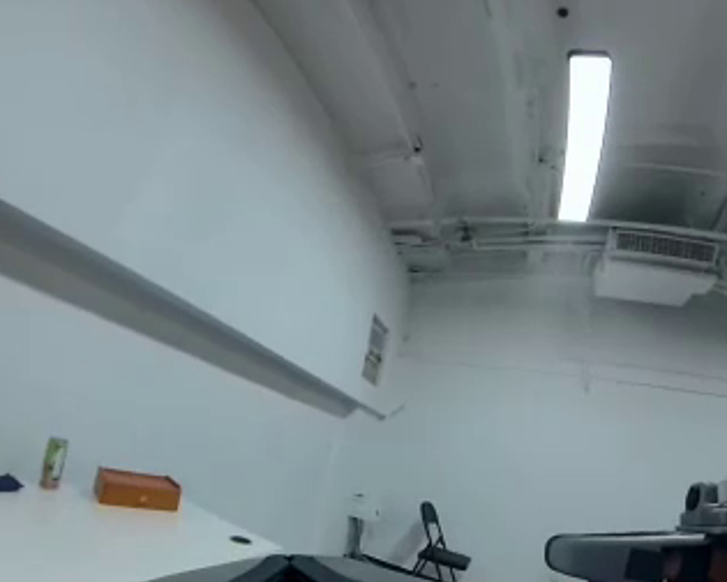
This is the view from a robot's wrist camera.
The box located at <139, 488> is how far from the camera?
0.73 m
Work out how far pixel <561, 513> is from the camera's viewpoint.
2.39 m
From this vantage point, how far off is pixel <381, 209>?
3.11 m
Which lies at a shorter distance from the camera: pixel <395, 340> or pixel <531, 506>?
pixel <531, 506>
